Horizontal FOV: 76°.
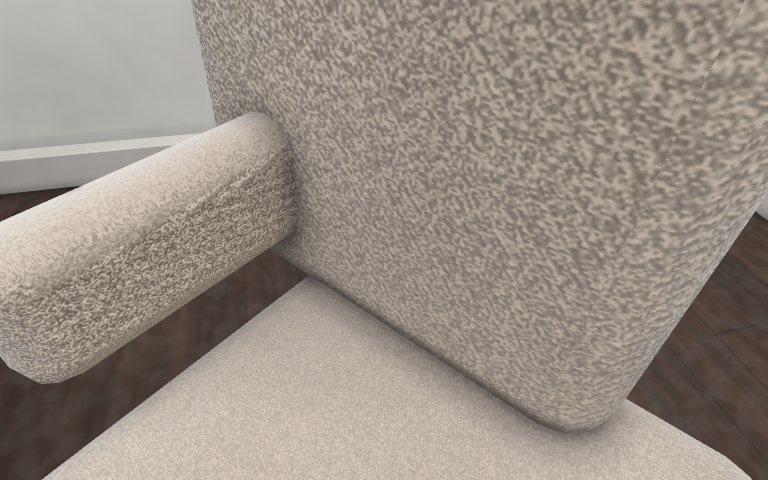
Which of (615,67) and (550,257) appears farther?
(550,257)

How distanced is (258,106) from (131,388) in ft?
2.674

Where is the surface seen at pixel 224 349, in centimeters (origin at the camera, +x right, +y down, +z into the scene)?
(-18.1, 12.5, 56.0)

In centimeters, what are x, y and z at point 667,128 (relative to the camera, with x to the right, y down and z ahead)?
(16.1, -6.3, 27.9)

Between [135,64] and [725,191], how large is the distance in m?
1.616

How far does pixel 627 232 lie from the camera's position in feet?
1.071

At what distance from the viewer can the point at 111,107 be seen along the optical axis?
1.555 meters

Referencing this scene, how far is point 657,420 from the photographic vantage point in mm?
519

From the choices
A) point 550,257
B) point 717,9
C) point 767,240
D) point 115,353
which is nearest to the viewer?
point 717,9

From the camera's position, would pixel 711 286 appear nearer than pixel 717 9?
No

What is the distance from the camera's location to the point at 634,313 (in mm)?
363

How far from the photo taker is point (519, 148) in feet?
1.133

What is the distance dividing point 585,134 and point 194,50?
1.485 meters

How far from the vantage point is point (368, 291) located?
564 millimetres

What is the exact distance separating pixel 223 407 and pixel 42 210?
0.819ft

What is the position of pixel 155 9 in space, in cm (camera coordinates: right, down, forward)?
(-65.5, -66.1, 141.1)

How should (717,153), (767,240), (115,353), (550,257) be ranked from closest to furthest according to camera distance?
(717,153), (550,257), (115,353), (767,240)

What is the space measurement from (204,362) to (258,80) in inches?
12.20

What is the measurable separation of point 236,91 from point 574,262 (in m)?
0.383

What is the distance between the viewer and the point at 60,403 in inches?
40.14

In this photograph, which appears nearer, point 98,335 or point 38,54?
point 98,335

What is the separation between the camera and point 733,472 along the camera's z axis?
0.479 m

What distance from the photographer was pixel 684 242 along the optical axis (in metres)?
0.315
